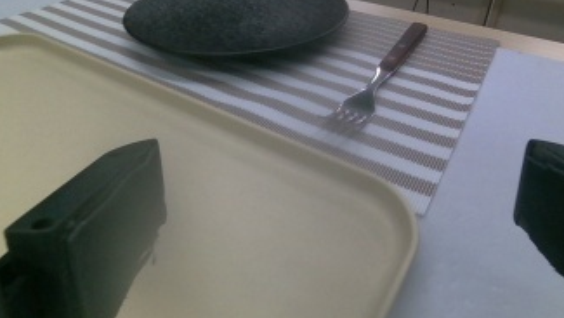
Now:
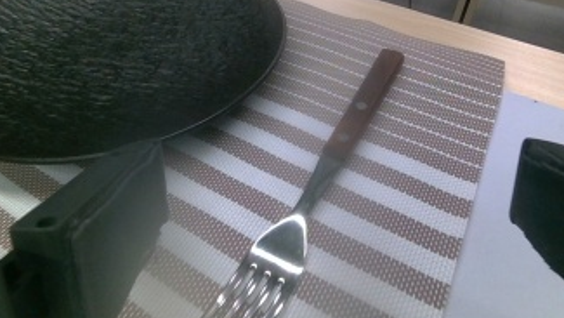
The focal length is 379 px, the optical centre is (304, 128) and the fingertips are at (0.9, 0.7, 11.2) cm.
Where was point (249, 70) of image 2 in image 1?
[326, 26]
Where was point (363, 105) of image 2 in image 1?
[403, 45]
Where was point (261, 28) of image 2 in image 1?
[329, 9]
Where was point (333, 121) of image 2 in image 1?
[382, 56]
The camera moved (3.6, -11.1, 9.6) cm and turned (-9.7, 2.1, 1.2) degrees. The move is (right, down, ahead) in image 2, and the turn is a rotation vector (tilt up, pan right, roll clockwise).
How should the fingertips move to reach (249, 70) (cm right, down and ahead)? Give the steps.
In image 1: (326, 26)
Lens distortion: small
Without the rotation = (326, 26) rotated by (9.7, -2.1, -1.2) degrees = (310, -47)
Parallax in y = -47 - 70 = -117 px
Pixels from centre = -47 - 128 = -175 px
Depth = (focal length * move down - pixels from centre * move ahead) / parallax = (379 * (-11.1) - (-175) * 9.6) / (-117) = (-4206.9 - (-1680)) / (-117) = -2526.9 / (-117) = 21.6 cm
Right of the camera = (x - centre x) * depth / focal length = (249 - 304) * 21.6 / 379 = -3.1 cm
Down from the camera = (y - centre y) * depth / focal length = (70 - 128) * 21.6 / 379 = -3.3 cm
Offset = (right, down, depth) - fingertips = (-3.1, -3.3, 21.6) - (0.9, 0.7, 11.2) = (-4.0, -4.0, 10.4) cm
Would closing now pinch that exact spot? no
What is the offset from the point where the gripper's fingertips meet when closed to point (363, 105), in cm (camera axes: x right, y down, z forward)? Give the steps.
In image 1: (403, 45)
Lens distortion: small
Without the rotation = (403, 45) rotated by (9.7, -2.1, -1.2) degrees = (391, -26)
Parallax in y = -26 - 105 = -131 px
Pixels from centre = -26 - 128 = -154 px
Depth = (focal length * move down - pixels from centre * move ahead) / parallax = (379 * (-11.1) - (-154) * 9.6) / (-131) = (-4206.9 - (-1478.4)) / (-131) = -2728.5 / (-131) = 20.8 cm
Right of the camera = (x - centre x) * depth / focal length = (363 - 304) * 20.8 / 379 = 3.2 cm
Down from the camera = (y - centre y) * depth / focal length = (105 - 128) * 20.8 / 379 = -1.3 cm
Offset = (right, down, depth) - fingertips = (3.2, -1.3, 20.8) - (0.9, 0.7, 11.2) = (2.3, -2.0, 9.6) cm
Would closing now pinch that exact spot? no
